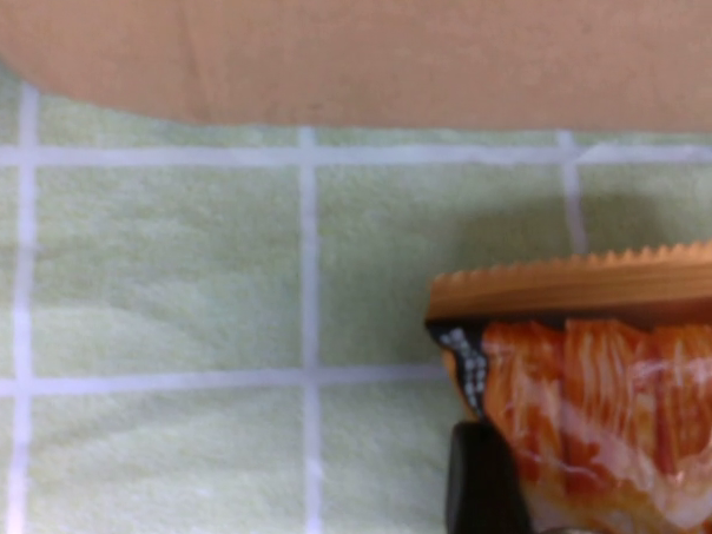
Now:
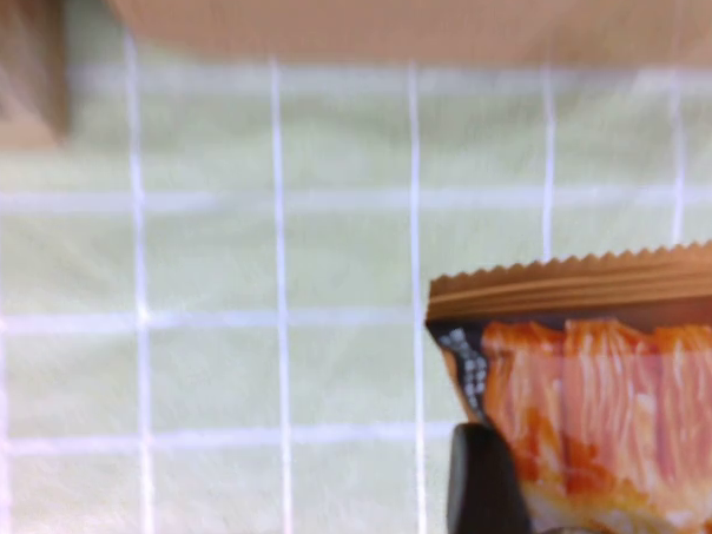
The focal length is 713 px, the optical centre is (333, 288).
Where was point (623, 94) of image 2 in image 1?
out of view
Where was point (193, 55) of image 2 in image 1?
[156, 122]
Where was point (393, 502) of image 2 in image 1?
out of view
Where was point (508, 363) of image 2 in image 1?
moved
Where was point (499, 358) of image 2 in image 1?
moved
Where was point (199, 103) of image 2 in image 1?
[165, 206]
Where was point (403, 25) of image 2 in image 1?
[588, 49]
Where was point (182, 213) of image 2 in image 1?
[127, 413]
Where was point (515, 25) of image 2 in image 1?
out of view
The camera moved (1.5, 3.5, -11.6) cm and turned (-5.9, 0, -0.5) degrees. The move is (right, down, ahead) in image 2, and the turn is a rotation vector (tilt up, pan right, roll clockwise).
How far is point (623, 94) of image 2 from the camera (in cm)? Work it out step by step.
Match in image 1: out of view, so can't triangulate
Depth by eye ≈ 26.0 cm
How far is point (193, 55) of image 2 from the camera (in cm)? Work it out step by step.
Match in image 1: (156, 122)
Lens distortion: small
Without the rotation = (156, 122) rotated by (5.9, 0, 0.5) degrees = (152, 41)
Disparity in x = 152 - 193 = -41 px
Pixels from centre = 152 - 333 = -181 px
Depth = (focal length * move right - pixels from centre * move ahead) / disparity = (713 * 1.5 - (-181) * (-11.6)) / (-41) = (1069.5 - 2099.6) / (-41) = -1030.1 / (-41) = 25.1 cm
